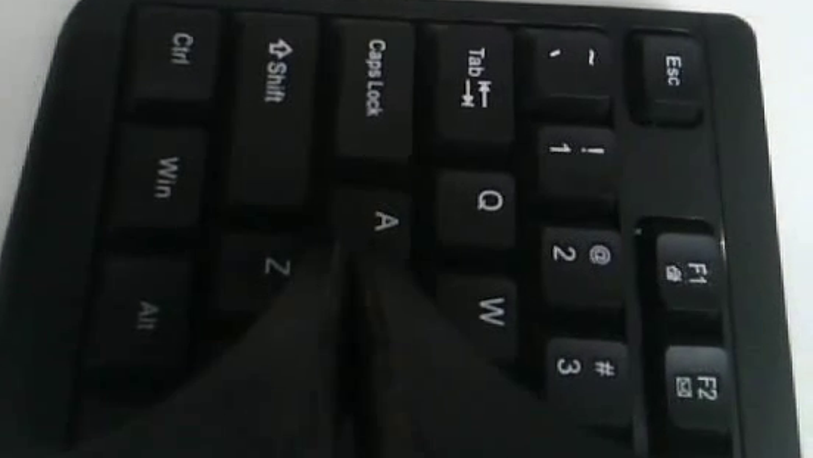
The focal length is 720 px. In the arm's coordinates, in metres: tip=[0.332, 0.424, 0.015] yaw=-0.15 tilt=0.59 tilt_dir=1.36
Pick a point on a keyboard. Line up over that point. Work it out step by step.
Keyboard: pixel (555, 162)
Going straight down, the gripper lands at: (340, 323)
Error right in the image ≈ 0.038 m
Error up in the image ≈ 0.029 m
Image right, in the arm's axes = (cos(yaw), sin(yaw)) = (cos(-0.15), sin(-0.15)) = (0.989, -0.149)
Image up, in the arm's axes = (-sin(yaw), cos(yaw)) = (0.149, 0.989)
Move = error right × image right + error up × image up = 0.038 × (0.989, -0.149) + 0.029 × (0.149, 0.989) = (0.042, 0.023) m
New position = tip + move = (0.332, 0.424) + (0.042, 0.023) = (0.374, 0.447) m
Distance to move = √(0.042² + 0.023²) = 0.048 m
Already lined up (within 0.02 m)? 0.048 ≥ 0.02, so no
